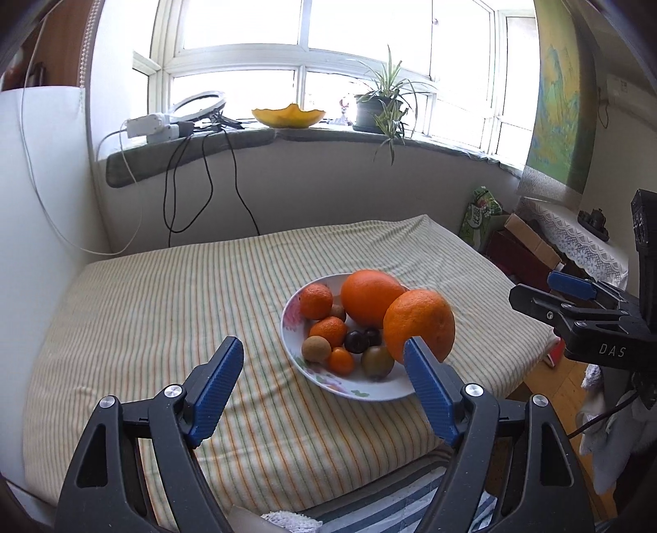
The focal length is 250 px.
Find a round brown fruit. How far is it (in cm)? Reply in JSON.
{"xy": [315, 348], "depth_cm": 22.0}
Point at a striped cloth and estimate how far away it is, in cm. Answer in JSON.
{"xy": [140, 319], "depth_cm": 27.3}
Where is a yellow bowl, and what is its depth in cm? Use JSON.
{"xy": [290, 117], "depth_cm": 50.0}
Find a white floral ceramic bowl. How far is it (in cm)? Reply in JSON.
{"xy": [354, 387], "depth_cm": 20.6}
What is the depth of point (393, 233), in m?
0.512
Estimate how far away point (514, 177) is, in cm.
85.5
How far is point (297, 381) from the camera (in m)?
0.229
